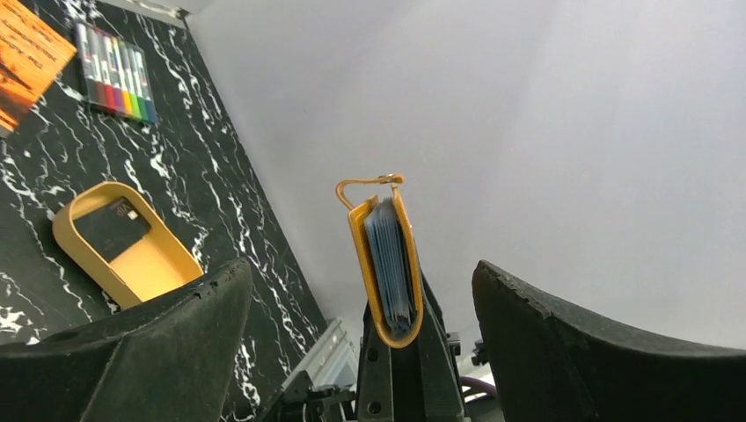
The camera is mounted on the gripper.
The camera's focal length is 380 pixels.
Measured at the fingertips, my distance to the black card at (113, 226) is 439 millimeters.
The lateral move that lines the hand up with the wallet at (379, 220) is 9 millimeters to the right.
In the gripper's forward direction, the gap from the tips to the wallet at (379, 220) measures 34 millimeters.
